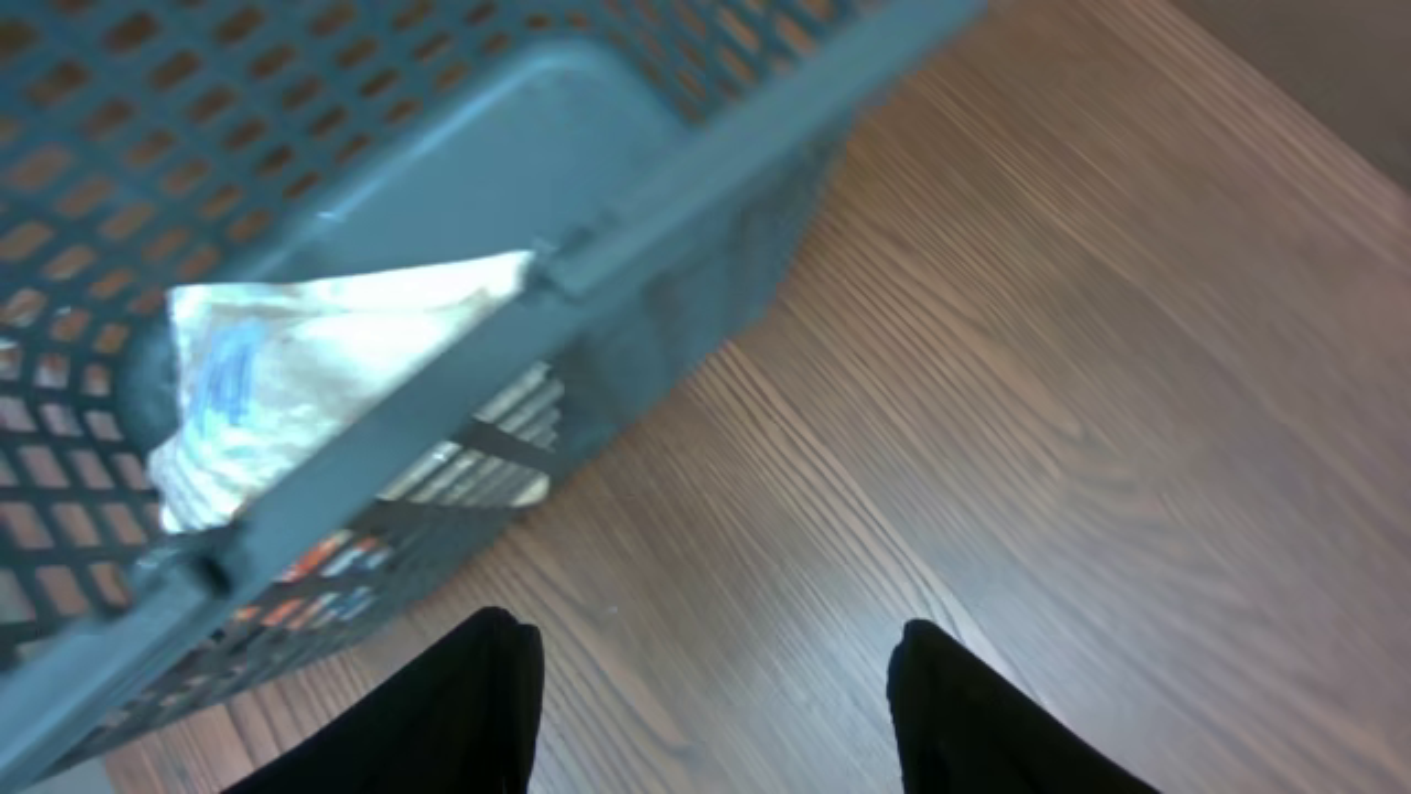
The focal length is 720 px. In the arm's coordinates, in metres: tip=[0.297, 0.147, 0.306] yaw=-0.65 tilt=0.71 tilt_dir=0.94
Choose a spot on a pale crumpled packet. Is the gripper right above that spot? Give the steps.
Pale crumpled packet: pixel (309, 376)
Spot straight below the gripper: (716, 598)
Offset right in the picture ≈ -0.213 m
Offset up in the picture ≈ 0.111 m
Picture right, in the arm's axes = (cos(yaw), sin(yaw)) = (cos(-0.65), sin(-0.65)) = (0.796, -0.605)
Picture up, in the arm's axes = (-sin(yaw), cos(yaw)) = (0.605, 0.796)
Move = offset right × picture right + offset up × picture up = -0.213 × (0.796, -0.605) + 0.111 × (0.605, 0.796) = (-0.102, 0.217) m
New position = tip + move = (0.297, 0.147) + (-0.102, 0.217) = (0.195, 0.364) m
Distance to move = √((-0.102)² + 0.217²) = 0.240 m
Lined up (within 0.02 m)? 0.240 ≥ 0.02, so no
